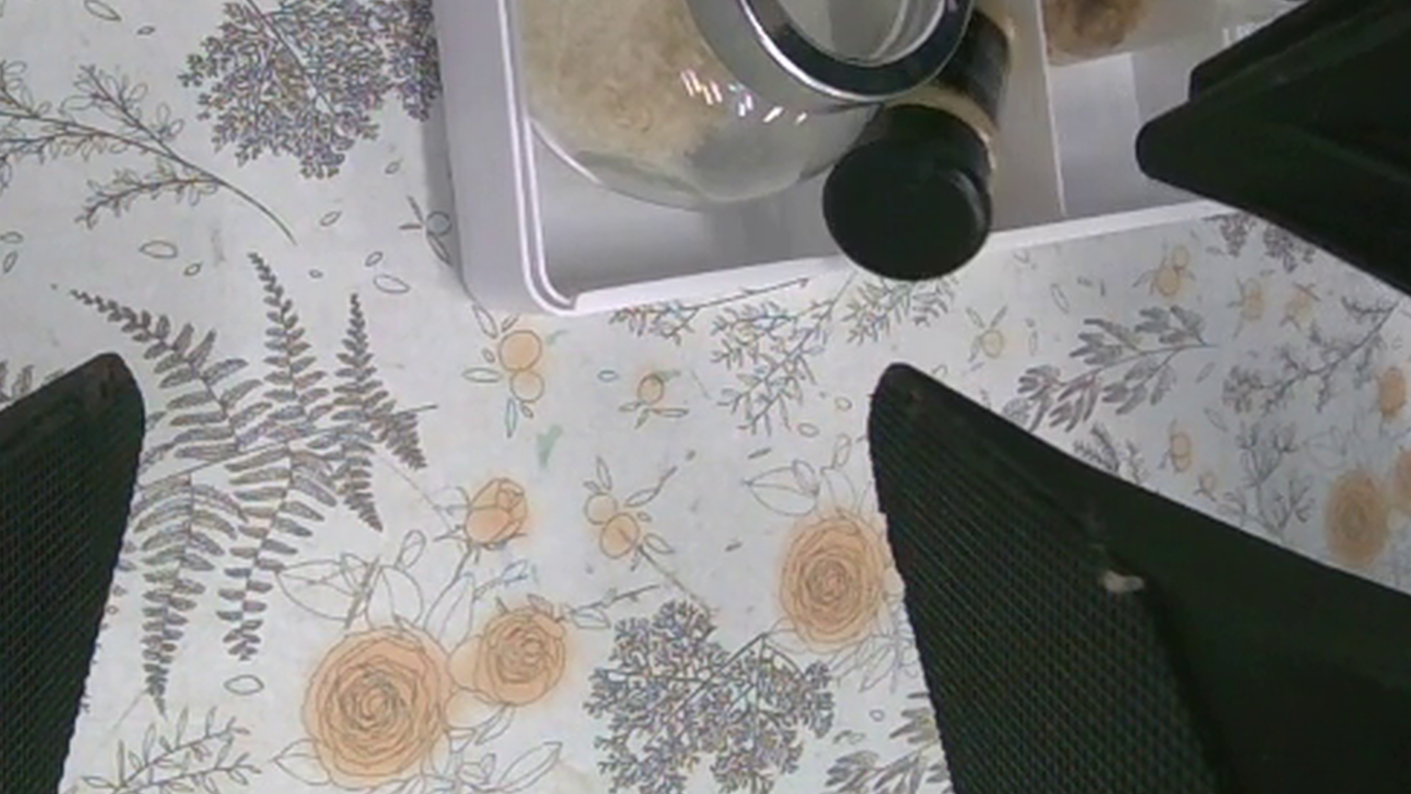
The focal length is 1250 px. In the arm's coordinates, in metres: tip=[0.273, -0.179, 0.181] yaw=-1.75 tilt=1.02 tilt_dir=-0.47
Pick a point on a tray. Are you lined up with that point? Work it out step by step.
Tray: at (578, 250)
Where the gripper would land if it went straight down: (212, 356)
Error right in the image ≈ 0.099 m
Error up in the image ≈ 0.029 m
Image right, in the arm's axes = (cos(yaw), sin(yaw)) = (cos(-1.75), sin(-1.75)) = (-0.178, -0.984)
Image up, in the arm's axes = (-sin(yaw), cos(yaw)) = (0.984, -0.178)
Move = error right · image right + error up · image up = 0.099 · (-0.178, -0.984) + 0.029 · (0.984, -0.178) = (0.011, -0.103) m
New position = tip + move = (0.273, -0.179) + (0.011, -0.103) = (0.284, -0.282) m
Length of the move = √(0.011² + (-0.103)²) = 0.104 m
Lined up (within 0.02 m)? 0.104 ≥ 0.02, so no
